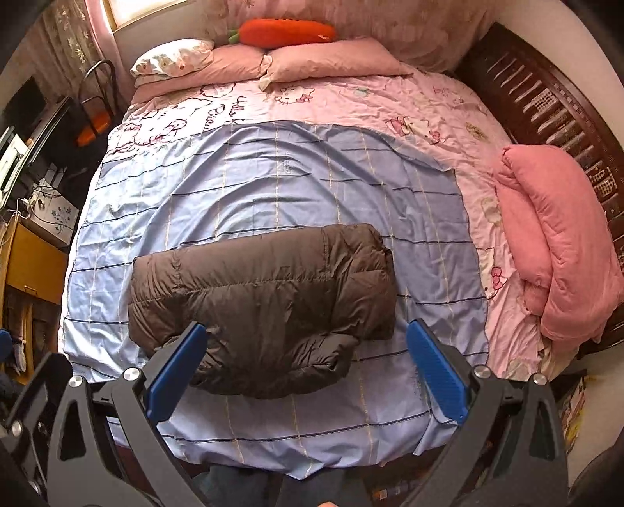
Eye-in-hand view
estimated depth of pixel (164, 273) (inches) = 17
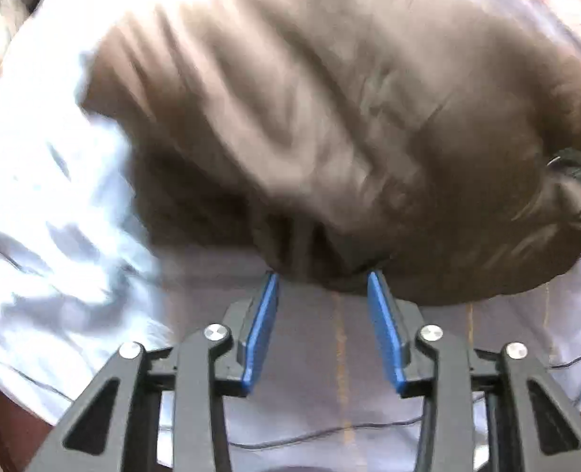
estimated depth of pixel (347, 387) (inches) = 10
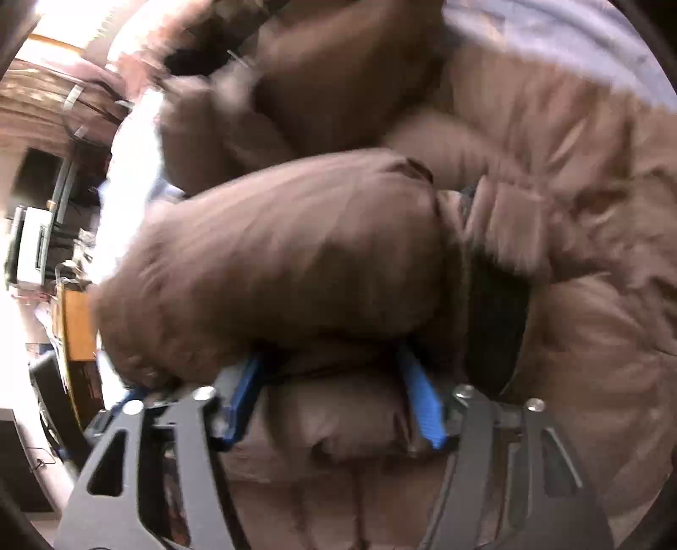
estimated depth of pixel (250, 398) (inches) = 3
